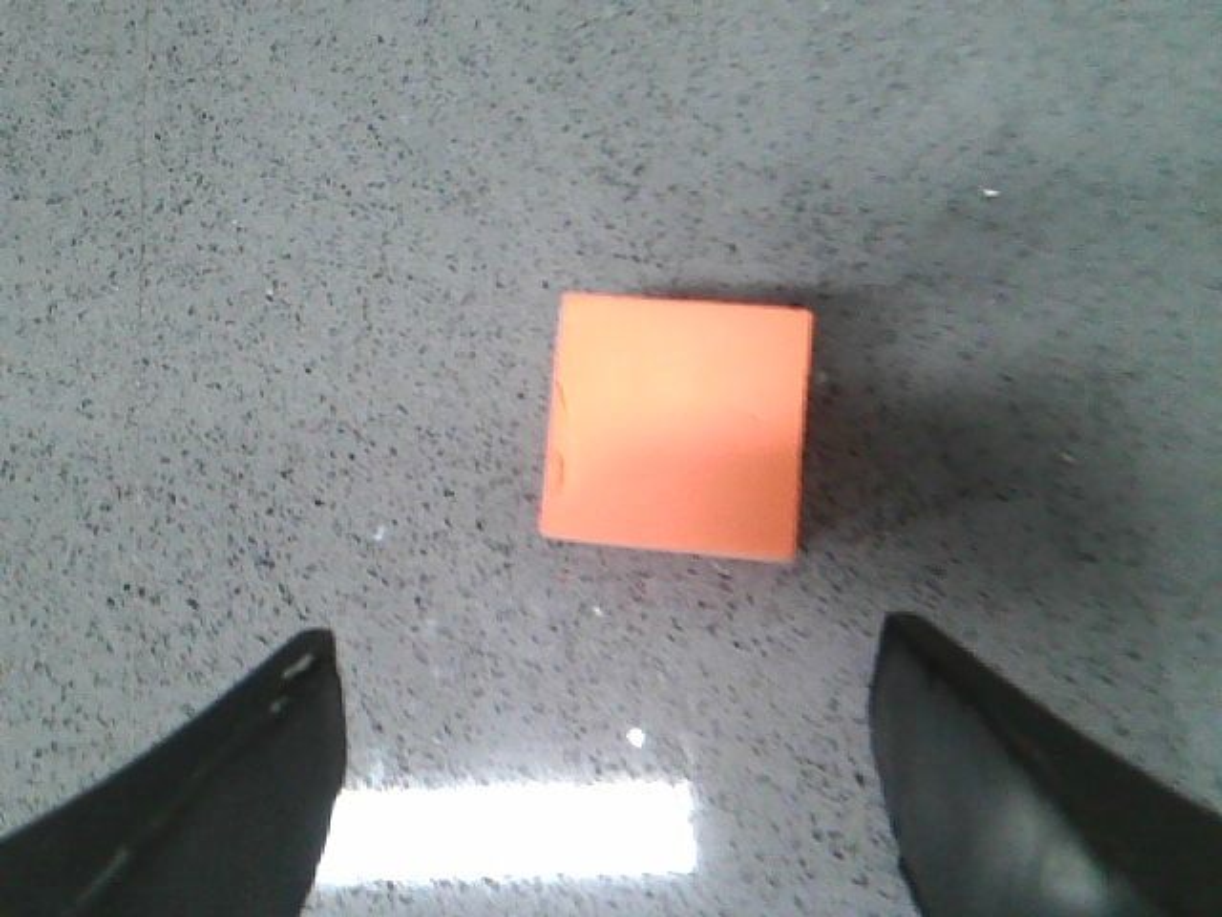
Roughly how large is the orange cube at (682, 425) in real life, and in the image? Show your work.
Actual size ≈ 6.1 cm
Endpoints: (550, 415), (803, 435)
Apparent size = √((803 - 550)² + (435 - 415)²) = 254 px
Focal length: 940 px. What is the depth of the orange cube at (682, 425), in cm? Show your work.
Depth = focal length · actual size / apparent size = 940 · 6.1 / 254 = 22.6 cm
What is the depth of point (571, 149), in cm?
30.3
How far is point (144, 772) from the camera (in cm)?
8.2
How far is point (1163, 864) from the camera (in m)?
0.066
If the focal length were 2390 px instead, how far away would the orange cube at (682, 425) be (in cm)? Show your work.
Depth = focal length · actual size / apparent size = 2390 · 6.1 / 254 = 57.4 cm
